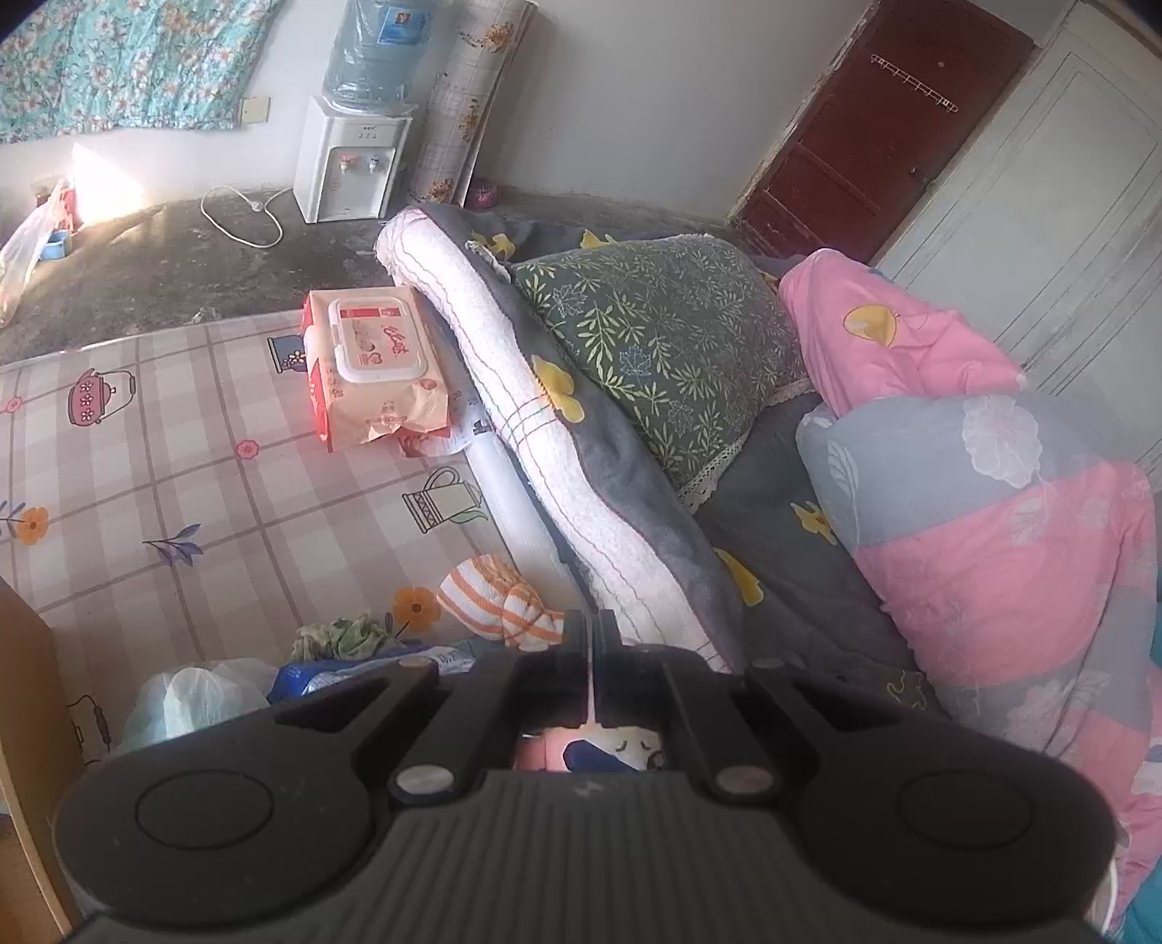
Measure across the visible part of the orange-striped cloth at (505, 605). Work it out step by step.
Physical size: about 4.8 cm
Edges: (480, 635), (526, 582)
Apparent size = sqrt((526 - 480)^2 + (635 - 582)^2) = 70 px
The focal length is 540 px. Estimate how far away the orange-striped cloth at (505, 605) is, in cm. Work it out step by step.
Distance = focal length * physical size / apparent size = 540 * 4.8 / 70 = 37.0 cm
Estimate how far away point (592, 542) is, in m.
0.407
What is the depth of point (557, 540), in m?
0.422
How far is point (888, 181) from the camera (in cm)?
190.2
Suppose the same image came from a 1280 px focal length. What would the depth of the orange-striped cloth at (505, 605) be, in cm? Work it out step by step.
Distance = focal length * physical size / apparent size = 1280 * 4.8 / 70 = 87.8 cm
